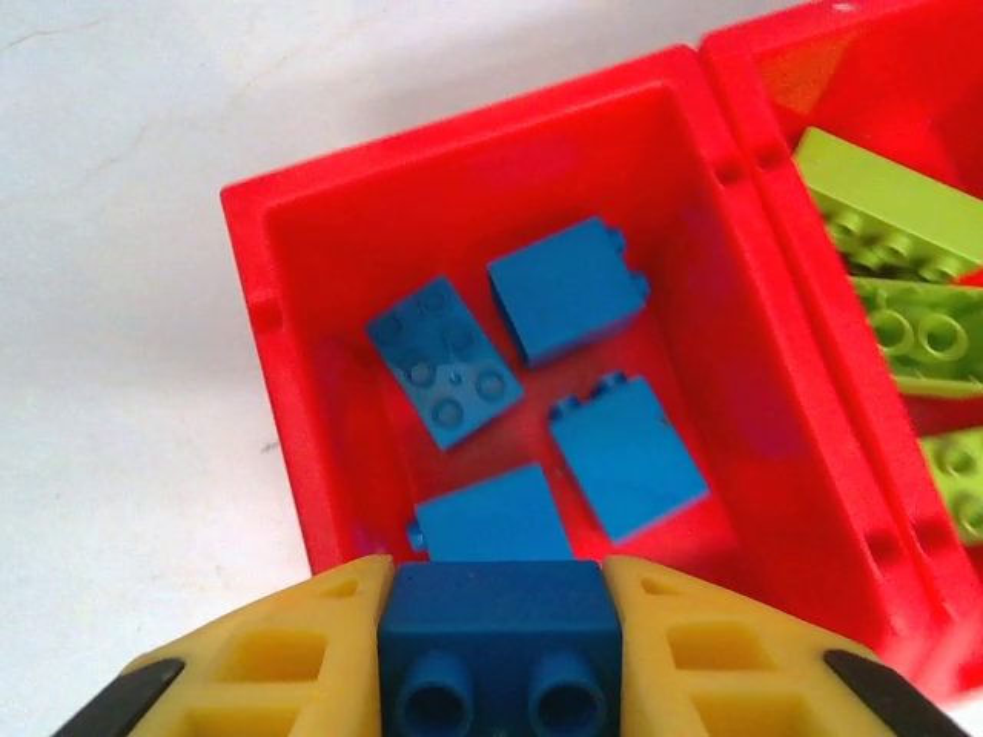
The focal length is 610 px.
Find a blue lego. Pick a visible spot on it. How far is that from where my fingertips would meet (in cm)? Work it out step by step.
Where the fingertips would meet: at (502, 592), depth ≈ 9.4 cm
Blue lego: at (435, 349), depth ≈ 19.0 cm
Ahead = object depth − fingertip depth = 19.0 − 9.4 = 9.6 cm
Right of the fingertips ≈ -1.9 cm
Down from the fingertips ≈ -4.1 cm
Total distance = √(ahead² + right² + down²) = √(9.6² + (-1.9)² + (-4.1)²) = 10.6 cm
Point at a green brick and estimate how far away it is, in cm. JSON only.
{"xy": [896, 221], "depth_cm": 18.0}
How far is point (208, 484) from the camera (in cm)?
21.0
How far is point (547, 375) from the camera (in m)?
0.207
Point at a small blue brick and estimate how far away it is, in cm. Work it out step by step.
Location: (503, 518)
Opposite edges: (429, 553), (555, 509)
Span in pixels = √((555 − 429)² + (553 − 509)²) = 133 px
Real span ≈ 3.8 cm
Distance from the camera = focal length × real span / span in pixels = 610 × 3.8 / 133 = 17.4 cm
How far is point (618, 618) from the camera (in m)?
0.072
